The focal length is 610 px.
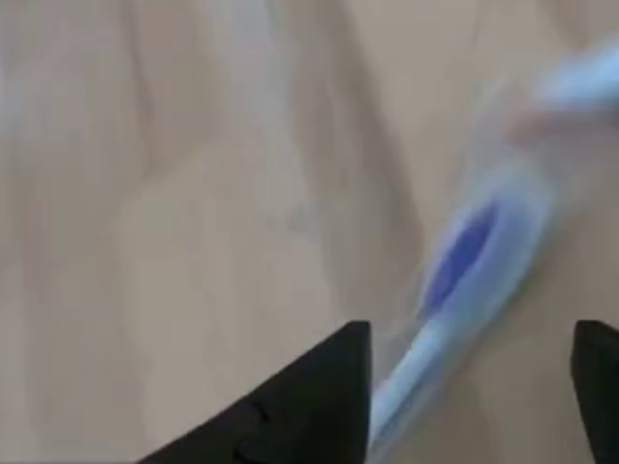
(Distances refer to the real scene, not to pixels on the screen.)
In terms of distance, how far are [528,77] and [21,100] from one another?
0.192 m

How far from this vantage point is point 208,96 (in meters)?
0.177

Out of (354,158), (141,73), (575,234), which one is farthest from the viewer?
(141,73)

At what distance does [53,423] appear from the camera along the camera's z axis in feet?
0.649

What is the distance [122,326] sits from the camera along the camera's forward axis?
0.185 m

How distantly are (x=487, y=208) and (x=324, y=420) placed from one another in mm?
65

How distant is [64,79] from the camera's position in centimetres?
22.4

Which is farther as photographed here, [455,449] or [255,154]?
[255,154]

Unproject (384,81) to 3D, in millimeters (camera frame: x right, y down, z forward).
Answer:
(18, -35, 140)

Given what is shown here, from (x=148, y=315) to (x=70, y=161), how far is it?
67 millimetres

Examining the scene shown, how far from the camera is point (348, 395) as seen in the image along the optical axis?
83 millimetres

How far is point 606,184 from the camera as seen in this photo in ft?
0.344

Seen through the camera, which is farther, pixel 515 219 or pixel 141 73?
pixel 141 73

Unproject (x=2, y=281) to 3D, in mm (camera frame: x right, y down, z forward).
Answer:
(-104, 17, 228)

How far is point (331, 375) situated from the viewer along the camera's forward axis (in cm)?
8.1

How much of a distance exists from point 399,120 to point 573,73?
4.0 cm

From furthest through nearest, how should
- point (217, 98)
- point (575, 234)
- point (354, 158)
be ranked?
point (217, 98), point (354, 158), point (575, 234)

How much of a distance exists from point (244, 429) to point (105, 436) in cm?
13.0

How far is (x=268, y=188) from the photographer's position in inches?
6.21

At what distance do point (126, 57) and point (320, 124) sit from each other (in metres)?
0.086

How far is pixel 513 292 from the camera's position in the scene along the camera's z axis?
0.113 m

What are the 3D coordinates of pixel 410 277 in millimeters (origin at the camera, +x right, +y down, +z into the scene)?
(22, 10, 128)

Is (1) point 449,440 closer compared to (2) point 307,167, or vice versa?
(1) point 449,440
